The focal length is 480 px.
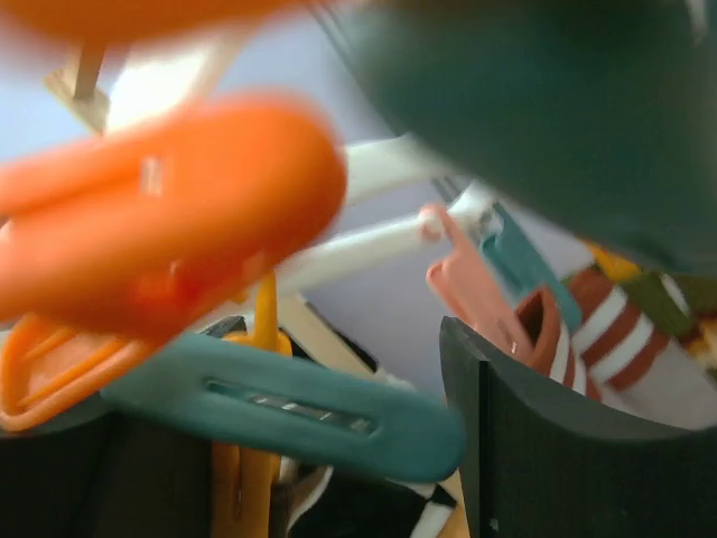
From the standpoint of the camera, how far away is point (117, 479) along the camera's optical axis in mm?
73

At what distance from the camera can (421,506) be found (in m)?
0.586

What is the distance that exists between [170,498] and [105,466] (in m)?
0.029

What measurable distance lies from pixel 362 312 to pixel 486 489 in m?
0.682

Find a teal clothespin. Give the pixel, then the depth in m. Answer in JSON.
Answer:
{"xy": [283, 405], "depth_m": 0.080}

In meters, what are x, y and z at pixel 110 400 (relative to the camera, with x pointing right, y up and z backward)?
(-0.040, -0.021, -0.078)

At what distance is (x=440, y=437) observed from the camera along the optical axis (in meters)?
0.082

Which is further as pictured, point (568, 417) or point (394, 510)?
point (394, 510)

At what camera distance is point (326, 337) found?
38.8 cm

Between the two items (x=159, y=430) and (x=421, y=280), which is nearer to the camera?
(x=159, y=430)

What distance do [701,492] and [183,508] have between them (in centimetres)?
9.3

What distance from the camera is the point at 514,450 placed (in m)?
0.079

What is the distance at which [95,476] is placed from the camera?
67 mm

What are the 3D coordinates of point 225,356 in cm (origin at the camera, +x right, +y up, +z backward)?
(-2.2, -1.4, -7.9)

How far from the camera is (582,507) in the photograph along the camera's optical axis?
2.28 inches

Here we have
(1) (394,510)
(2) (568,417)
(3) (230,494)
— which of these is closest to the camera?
(2) (568,417)

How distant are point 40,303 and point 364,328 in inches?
28.77

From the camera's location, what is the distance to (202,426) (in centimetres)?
7.8
